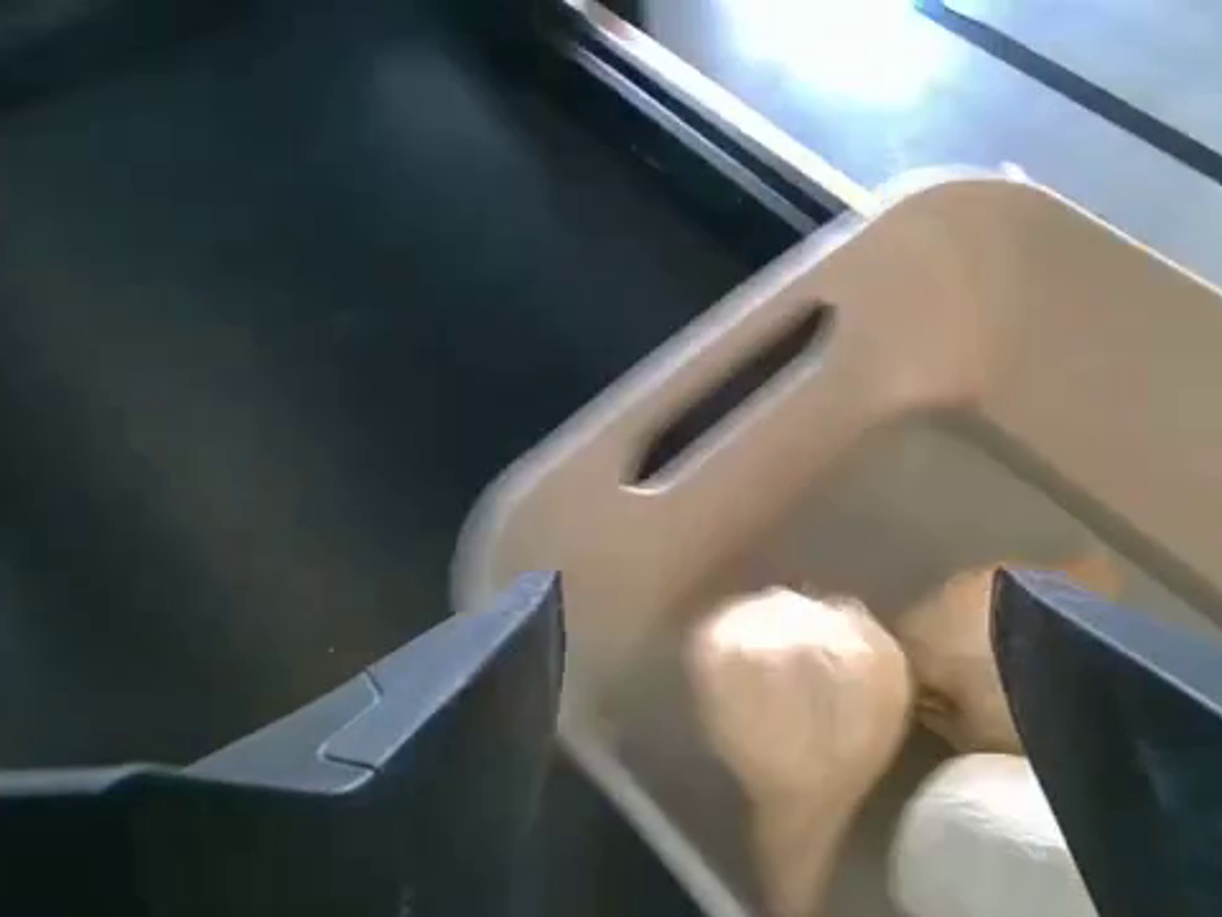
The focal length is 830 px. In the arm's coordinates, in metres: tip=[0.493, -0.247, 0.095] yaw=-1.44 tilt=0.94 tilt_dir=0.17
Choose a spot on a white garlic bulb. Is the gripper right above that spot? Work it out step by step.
White garlic bulb: at (798, 671)
Where the gripper would land: (788, 712)
Error right in the image ≈ 0.002 m
Error up in the image ≈ 0.007 m
Image right, in the arm's axes = (cos(yaw), sin(yaw)) = (cos(-1.44), sin(-1.44)) = (0.130, -0.991)
Image up, in the arm's axes = (-sin(yaw), cos(yaw)) = (0.991, 0.130)
Move = error right × image right + error up × image up = 0.002 × (0.130, -0.991) + 0.007 × (0.991, 0.130) = (0.007, -0.001) m
Goal = tip + move = (0.493, -0.247) + (0.007, -0.001) = (0.500, -0.248) m
Distance to move = √(0.007² + (-0.001)²) = 0.007 m
Lined up (within 0.02 m)? 0.007 < 0.02, so yes
